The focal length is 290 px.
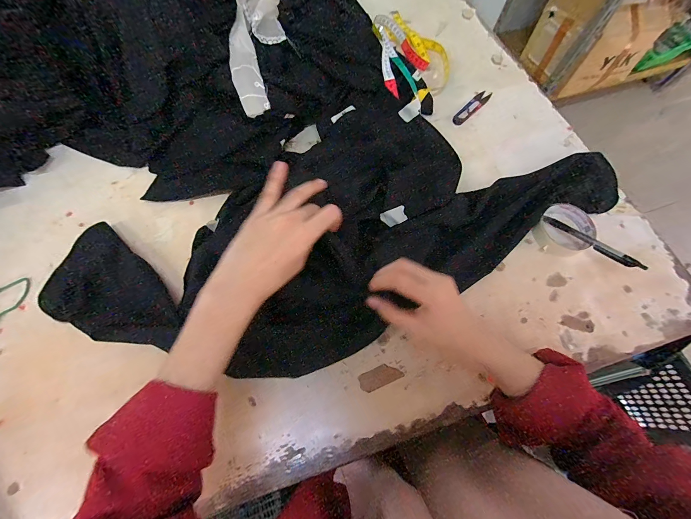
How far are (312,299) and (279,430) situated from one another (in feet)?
0.535

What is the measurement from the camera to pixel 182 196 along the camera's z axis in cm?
47.2

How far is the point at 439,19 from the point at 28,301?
94.1cm

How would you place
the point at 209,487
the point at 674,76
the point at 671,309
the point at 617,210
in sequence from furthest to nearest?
1. the point at 674,76
2. the point at 617,210
3. the point at 671,309
4. the point at 209,487

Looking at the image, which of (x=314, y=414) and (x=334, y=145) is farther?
(x=334, y=145)

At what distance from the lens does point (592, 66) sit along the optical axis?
1.309m

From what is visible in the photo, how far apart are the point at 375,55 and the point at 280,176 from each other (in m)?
0.392

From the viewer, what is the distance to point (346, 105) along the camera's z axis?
1.682 feet

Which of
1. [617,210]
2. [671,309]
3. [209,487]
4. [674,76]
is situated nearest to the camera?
[209,487]

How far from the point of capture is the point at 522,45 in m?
1.401

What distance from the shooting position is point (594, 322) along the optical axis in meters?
0.410

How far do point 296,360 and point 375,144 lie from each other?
365mm

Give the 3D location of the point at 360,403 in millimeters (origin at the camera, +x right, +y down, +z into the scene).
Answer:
(19, 180, 366)

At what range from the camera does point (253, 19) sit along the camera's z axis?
1.509ft

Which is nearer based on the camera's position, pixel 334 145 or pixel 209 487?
pixel 209 487

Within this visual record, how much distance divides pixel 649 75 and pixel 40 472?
258.5cm

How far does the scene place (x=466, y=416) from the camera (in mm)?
358

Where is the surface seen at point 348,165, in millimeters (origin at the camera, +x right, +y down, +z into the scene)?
(4, -153, 477)

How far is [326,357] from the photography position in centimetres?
38.4

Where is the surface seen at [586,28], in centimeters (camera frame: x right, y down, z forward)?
(97.2, -92.8, 117.4)

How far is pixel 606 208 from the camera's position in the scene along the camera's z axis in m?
0.473

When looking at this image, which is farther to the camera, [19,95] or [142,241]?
[19,95]

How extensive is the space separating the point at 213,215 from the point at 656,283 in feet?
2.195
